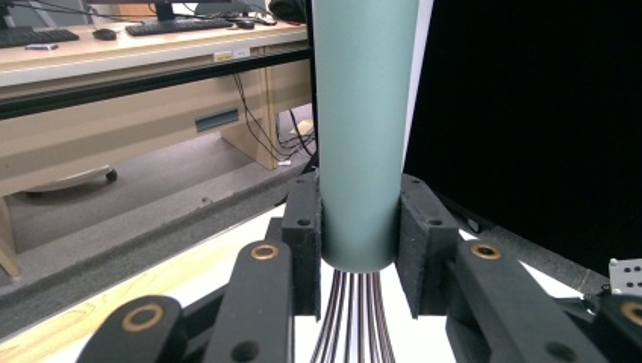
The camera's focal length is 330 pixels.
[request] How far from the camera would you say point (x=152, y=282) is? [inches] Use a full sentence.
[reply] From the viewpoint of this photo, point (x=152, y=282) is 19.1 inches away.
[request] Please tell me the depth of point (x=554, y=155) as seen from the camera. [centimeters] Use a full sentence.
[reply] Point (x=554, y=155) lies at roughly 90.4 centimeters from the camera.
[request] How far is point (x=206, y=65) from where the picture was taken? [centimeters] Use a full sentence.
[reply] Point (x=206, y=65) has a depth from the camera of 109.8 centimeters.
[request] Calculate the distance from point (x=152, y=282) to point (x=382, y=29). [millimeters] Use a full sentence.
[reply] Point (x=382, y=29) lies at a distance from point (x=152, y=282) of about 524 millimeters.
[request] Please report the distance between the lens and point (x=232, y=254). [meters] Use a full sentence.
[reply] Measured from the camera, point (x=232, y=254) is 0.529 meters away.
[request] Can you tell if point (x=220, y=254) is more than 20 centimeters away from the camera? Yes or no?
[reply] yes
